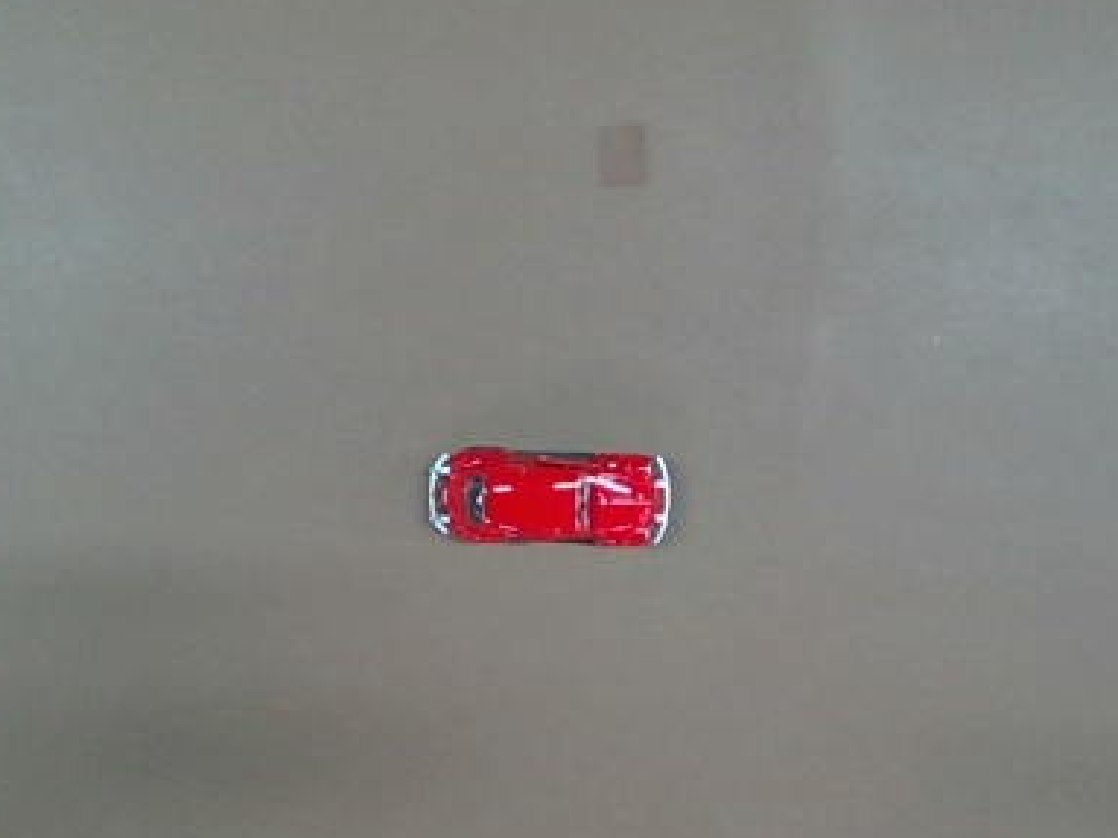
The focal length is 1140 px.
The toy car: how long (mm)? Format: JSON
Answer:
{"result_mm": 115}
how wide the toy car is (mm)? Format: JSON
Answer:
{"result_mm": 41}
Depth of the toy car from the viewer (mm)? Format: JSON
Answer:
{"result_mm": 533}
